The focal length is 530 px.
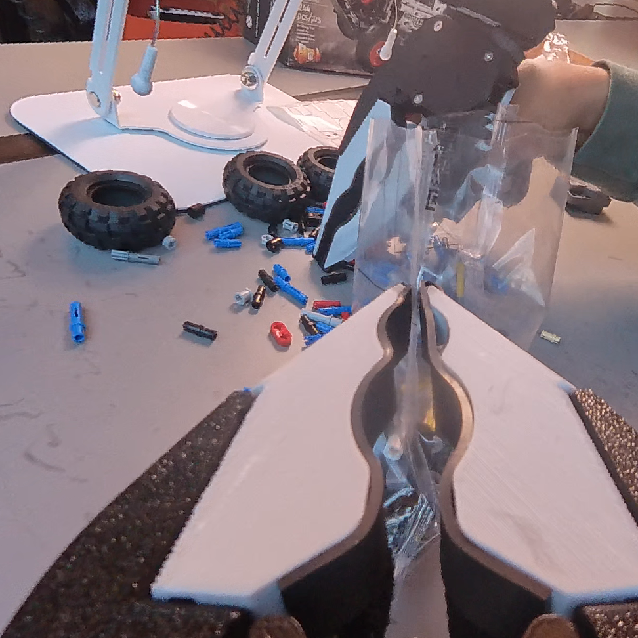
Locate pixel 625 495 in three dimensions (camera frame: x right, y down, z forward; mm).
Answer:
(45, 26, 68)

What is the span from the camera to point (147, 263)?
0.322 metres

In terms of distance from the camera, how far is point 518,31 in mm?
270

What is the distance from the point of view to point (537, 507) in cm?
6.9

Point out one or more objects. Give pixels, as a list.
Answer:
- clear plastic bag (467, 223)

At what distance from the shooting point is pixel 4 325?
10.83 inches

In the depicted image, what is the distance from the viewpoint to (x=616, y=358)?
1.026 ft

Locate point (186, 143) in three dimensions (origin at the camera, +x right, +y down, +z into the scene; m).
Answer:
(-0.089, -0.127, 0.428)

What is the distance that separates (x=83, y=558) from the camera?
0.243 ft

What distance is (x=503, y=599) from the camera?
0.064 metres

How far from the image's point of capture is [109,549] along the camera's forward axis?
0.243 feet
